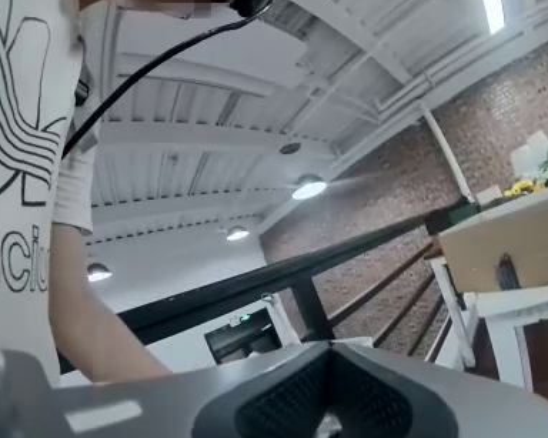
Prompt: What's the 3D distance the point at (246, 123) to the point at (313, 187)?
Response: 126 cm

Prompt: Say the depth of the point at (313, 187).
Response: 286 cm

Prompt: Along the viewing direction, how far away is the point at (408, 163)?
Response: 289 cm

